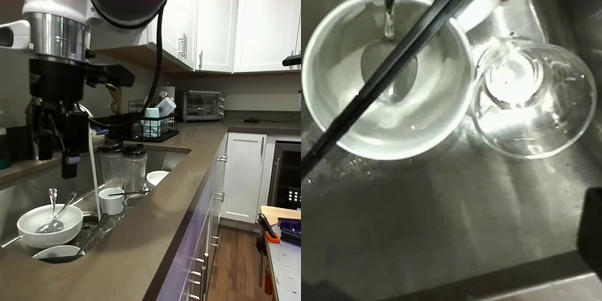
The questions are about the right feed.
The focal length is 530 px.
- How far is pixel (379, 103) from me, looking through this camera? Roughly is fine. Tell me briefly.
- 41 centimetres or so.
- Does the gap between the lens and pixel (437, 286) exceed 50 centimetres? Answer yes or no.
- no
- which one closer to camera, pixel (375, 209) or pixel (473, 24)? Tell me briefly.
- Should be pixel (473, 24).
